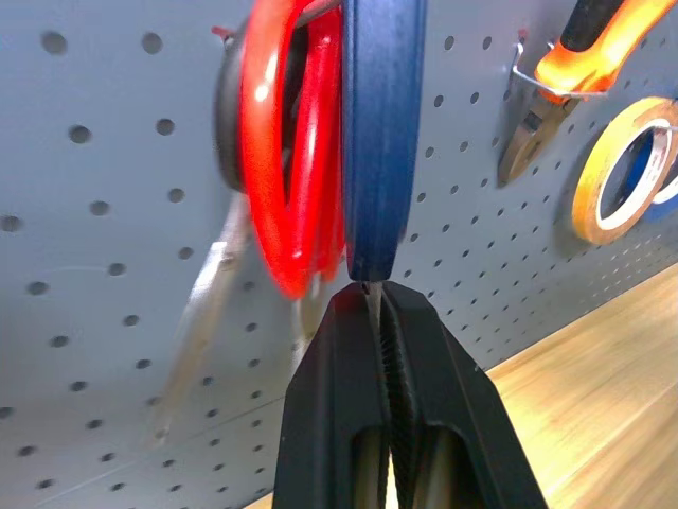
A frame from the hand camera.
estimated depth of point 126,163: 137 mm.
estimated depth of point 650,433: 330 mm.
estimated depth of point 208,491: 258 mm.
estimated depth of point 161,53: 127 mm.
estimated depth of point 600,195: 282 mm.
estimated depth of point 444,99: 190 mm.
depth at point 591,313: 439 mm.
